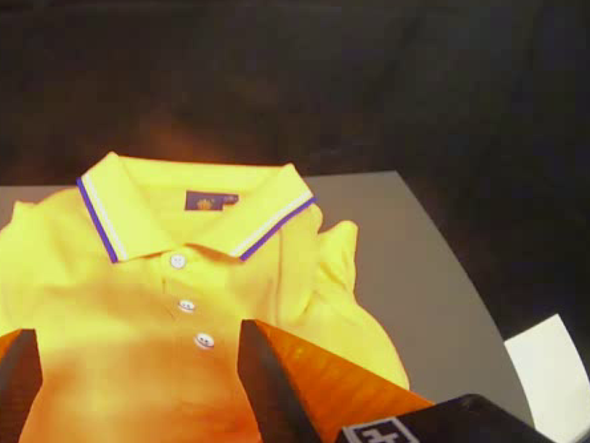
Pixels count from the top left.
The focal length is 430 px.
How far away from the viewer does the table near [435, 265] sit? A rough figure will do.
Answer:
35 centimeters
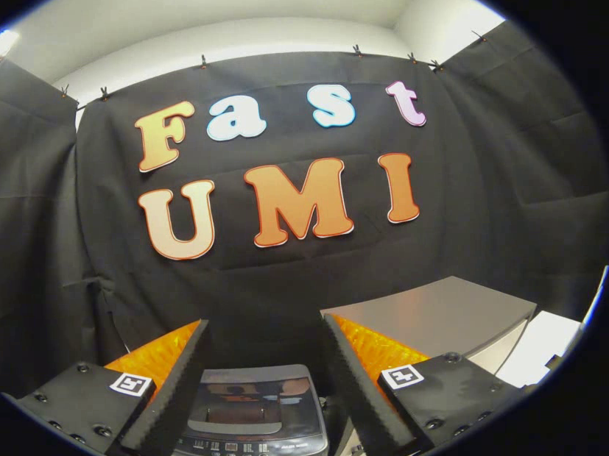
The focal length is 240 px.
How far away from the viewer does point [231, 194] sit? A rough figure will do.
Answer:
46 centimeters
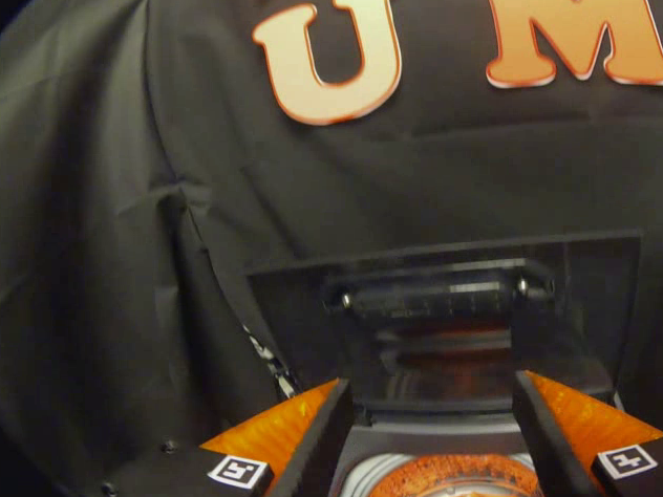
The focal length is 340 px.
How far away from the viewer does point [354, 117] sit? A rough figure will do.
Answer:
60 centimeters
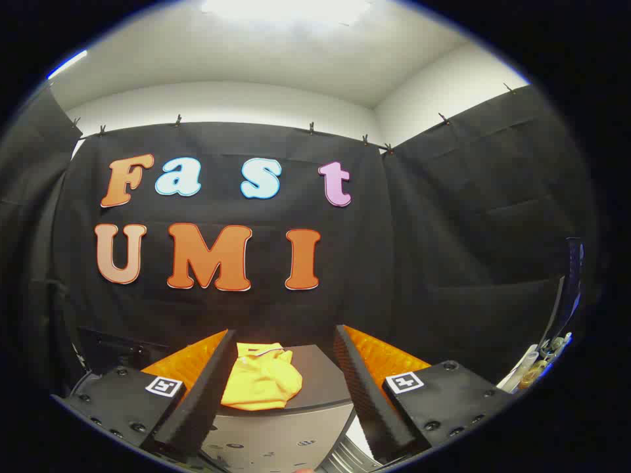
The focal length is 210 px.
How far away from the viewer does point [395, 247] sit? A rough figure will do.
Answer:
125 centimeters
